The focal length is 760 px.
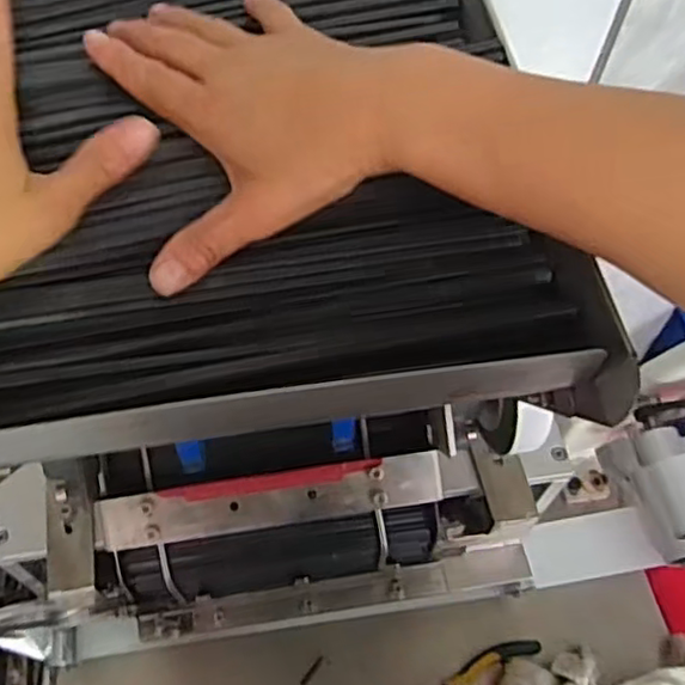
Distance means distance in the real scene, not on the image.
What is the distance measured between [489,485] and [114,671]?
399 millimetres

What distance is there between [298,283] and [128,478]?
0.31 meters

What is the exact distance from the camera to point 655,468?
26.41 inches

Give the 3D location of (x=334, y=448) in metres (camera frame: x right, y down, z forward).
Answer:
(-0.007, 0.078, 0.553)

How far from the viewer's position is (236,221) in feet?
0.99

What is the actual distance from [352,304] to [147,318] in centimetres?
9.1

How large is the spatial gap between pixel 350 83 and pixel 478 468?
0.46 metres

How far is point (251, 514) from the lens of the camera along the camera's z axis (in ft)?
1.88

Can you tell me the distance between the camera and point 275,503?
57.4cm

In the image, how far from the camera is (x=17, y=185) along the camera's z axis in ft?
0.93

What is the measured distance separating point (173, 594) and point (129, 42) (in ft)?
1.44

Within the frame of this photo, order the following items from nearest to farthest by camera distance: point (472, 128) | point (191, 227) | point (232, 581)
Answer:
point (472, 128) → point (191, 227) → point (232, 581)

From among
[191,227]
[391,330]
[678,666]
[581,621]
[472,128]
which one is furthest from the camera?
[581,621]

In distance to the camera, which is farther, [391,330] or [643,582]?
[643,582]

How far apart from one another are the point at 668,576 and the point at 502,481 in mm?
242

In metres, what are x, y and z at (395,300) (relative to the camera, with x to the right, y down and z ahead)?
(0.023, -0.019, 0.341)

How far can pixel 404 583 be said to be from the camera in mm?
675

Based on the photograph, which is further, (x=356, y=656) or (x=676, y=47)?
(x=676, y=47)

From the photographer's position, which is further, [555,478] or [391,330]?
[555,478]

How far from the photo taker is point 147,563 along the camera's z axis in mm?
585

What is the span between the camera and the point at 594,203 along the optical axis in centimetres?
26.7

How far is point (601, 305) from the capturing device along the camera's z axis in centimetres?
30.7

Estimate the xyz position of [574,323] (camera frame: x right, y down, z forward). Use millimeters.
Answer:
(93, -8, 317)
